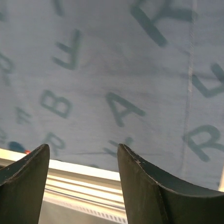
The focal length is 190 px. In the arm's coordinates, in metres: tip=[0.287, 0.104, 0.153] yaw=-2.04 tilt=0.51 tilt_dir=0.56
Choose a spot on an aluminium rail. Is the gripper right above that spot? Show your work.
Aluminium rail: at (78, 182)
Where the gripper would land: (129, 80)
Offset right in the image ≈ -0.087 m
Offset up in the image ≈ -0.285 m
Image right, in the arm's axes = (cos(yaw), sin(yaw)) = (cos(-2.04), sin(-2.04)) = (-0.452, -0.892)
Image up, in the arm's axes = (-sin(yaw), cos(yaw)) = (0.892, -0.452)
Move = offset right * image right + offset up * image up = -0.087 * (-0.452, -0.892) + (-0.285) * (0.892, -0.452) = (-0.215, 0.206) m
New position = tip + move = (0.287, 0.104) + (-0.215, 0.206) = (0.072, 0.310) m
Length of the move = sqrt((-0.215)^2 + 0.206^2) = 0.298 m
Lined up (within 0.02 m)? 0.298 >= 0.02, so no
